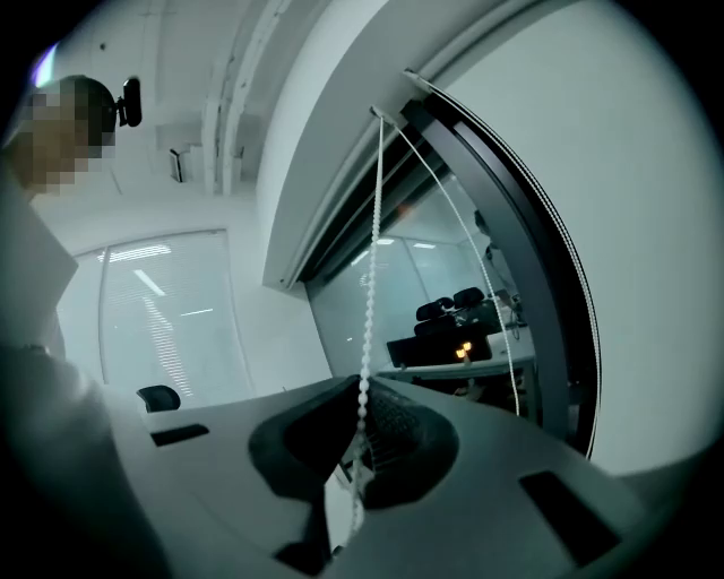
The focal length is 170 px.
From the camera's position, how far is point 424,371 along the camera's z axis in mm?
1134

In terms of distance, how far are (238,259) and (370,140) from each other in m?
1.32

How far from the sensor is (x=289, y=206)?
63.3cm

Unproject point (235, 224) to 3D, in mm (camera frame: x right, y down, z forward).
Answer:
(-1124, -611, 1277)

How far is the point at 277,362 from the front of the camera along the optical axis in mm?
1142

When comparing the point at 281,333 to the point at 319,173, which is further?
the point at 281,333

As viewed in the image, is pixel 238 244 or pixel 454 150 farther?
pixel 238 244

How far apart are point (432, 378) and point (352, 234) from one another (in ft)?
3.75

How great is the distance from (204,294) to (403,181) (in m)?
1.51

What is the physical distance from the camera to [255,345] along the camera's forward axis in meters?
1.10

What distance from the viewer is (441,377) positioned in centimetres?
105.0

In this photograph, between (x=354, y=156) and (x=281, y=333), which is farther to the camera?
(x=281, y=333)

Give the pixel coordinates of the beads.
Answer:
[368,338]

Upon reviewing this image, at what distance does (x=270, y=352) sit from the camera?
1143mm

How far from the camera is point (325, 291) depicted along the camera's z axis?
1424mm

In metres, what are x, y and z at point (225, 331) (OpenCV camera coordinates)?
(-0.980, 0.289, 1.033)

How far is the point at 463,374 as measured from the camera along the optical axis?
3.042ft

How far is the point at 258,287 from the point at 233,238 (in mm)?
519
